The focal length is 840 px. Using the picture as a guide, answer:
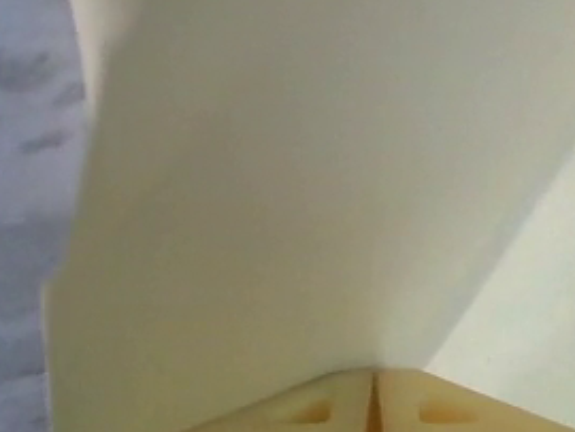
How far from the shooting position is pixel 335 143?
7.9cm

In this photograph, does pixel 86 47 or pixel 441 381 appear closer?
pixel 86 47

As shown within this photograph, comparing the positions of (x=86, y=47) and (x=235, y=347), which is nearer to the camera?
(x=86, y=47)

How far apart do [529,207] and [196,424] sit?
4.5 cm

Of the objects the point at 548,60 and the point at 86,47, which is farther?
the point at 548,60

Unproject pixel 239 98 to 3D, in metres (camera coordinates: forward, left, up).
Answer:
(0.072, 0.004, 0.010)

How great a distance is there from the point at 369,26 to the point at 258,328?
31 millimetres

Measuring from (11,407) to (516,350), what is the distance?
6.4 centimetres

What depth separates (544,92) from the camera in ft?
0.298

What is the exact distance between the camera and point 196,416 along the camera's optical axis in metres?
0.085

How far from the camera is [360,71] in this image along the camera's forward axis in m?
0.077

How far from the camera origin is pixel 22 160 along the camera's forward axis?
0.208ft

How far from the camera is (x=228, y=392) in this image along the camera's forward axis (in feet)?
0.280

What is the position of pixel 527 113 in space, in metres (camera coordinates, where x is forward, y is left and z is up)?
(0.091, -0.027, 0.011)

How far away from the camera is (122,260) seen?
0.237 feet

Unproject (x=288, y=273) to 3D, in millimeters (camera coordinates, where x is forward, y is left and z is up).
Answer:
(83, 0, -5)

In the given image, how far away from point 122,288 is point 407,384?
0.102 feet

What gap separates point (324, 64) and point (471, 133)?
2.2 centimetres

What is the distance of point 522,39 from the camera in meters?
0.086

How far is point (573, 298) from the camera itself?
0.367 feet
